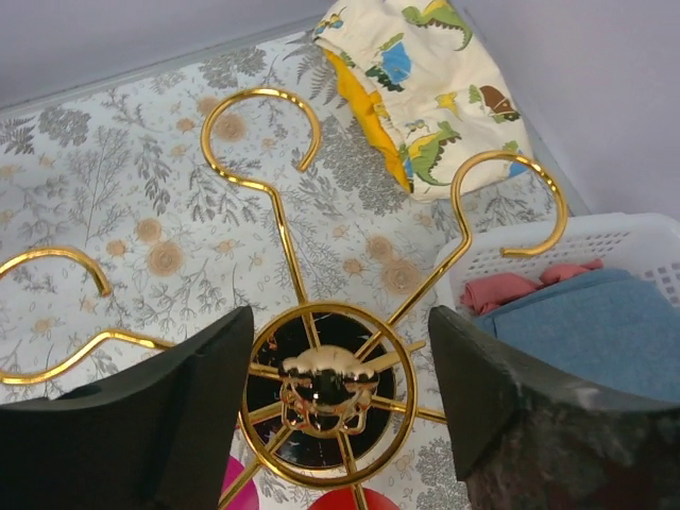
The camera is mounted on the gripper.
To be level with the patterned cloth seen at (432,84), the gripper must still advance 41 centimeters.
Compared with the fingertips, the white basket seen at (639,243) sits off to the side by 30 centimeters right.
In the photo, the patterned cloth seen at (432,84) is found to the right of the gripper.
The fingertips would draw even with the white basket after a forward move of 20 centimeters.
